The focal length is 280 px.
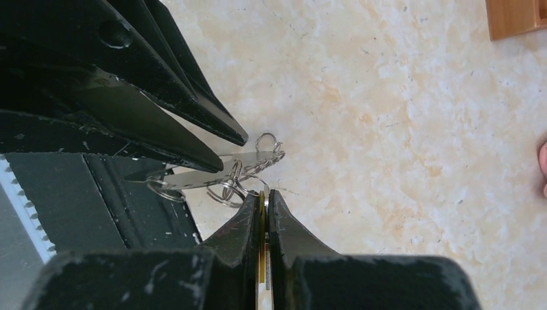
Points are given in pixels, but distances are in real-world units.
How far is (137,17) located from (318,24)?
0.219 metres

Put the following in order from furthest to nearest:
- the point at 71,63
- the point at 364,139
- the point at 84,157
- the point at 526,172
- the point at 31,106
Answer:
the point at 526,172, the point at 364,139, the point at 84,157, the point at 71,63, the point at 31,106

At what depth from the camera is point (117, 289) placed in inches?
1.19

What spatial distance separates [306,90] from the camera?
28.8 centimetres

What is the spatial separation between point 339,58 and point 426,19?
0.117m

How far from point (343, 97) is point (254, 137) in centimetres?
10.5

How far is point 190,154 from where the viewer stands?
0.138 metres

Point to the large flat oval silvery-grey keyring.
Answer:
(193, 178)

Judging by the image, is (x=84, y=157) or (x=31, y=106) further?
(x=84, y=157)

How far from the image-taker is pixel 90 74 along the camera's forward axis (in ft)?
0.418

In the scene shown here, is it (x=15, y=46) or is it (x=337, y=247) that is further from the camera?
(x=337, y=247)

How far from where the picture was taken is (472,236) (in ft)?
1.163

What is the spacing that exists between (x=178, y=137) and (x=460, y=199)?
35.3 cm

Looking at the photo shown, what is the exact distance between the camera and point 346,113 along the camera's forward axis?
0.984 feet

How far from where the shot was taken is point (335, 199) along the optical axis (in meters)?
0.306

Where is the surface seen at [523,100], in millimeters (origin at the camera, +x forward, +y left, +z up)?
(353, -320, 72)

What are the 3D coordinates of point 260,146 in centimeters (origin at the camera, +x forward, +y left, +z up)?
(28.2, 1.4, 1.1)

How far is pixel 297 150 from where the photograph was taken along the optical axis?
291mm
